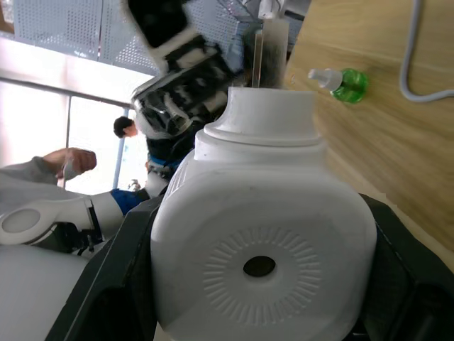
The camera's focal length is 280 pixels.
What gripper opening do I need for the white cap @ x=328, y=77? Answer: 2.6 cm
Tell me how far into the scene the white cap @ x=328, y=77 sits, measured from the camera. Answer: 37.0 cm
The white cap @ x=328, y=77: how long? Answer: 4.6 cm
